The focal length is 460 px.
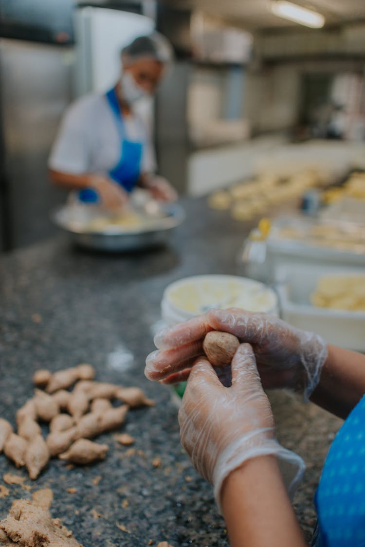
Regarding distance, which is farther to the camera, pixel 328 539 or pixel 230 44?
pixel 230 44

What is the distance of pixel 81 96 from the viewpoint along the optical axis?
4.09 metres

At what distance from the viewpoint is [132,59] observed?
8.15 ft

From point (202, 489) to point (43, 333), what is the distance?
0.74 metres

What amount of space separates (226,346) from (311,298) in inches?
32.0

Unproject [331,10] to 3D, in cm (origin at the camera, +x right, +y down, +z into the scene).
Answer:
(55, -97, 169)

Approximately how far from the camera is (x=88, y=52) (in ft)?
13.4

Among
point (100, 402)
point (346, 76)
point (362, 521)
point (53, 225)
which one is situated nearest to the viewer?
point (362, 521)

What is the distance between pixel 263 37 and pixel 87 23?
3.06 metres

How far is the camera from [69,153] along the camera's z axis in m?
2.60

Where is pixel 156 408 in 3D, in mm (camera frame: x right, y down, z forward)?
(-60, 312, 1062)

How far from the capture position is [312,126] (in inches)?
274

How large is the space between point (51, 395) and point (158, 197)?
1865 millimetres

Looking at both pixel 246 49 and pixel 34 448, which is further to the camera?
pixel 246 49

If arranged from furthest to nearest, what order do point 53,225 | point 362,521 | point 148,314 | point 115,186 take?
point 53,225 > point 115,186 > point 148,314 > point 362,521

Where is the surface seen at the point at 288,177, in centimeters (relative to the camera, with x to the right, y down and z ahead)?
(105, -95, 453)

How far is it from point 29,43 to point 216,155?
3232mm

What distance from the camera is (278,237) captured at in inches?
68.5

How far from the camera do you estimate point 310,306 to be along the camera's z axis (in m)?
1.44

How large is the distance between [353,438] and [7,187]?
3451mm

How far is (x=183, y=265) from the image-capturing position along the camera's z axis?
2.00 m

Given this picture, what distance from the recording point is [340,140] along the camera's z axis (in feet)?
20.8

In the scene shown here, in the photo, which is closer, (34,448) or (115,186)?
(34,448)
